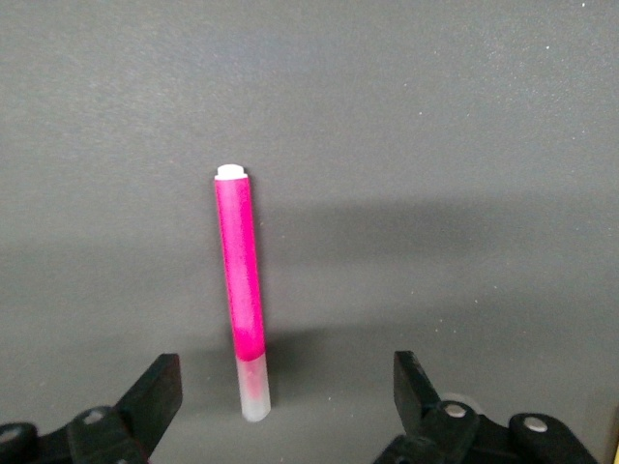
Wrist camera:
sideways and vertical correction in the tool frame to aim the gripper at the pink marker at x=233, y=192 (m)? left by 0.026 m and up by 0.081 m
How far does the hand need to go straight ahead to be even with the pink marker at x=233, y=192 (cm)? 1.8 cm
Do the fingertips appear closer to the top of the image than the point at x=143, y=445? yes
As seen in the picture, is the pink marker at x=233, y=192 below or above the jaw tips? above
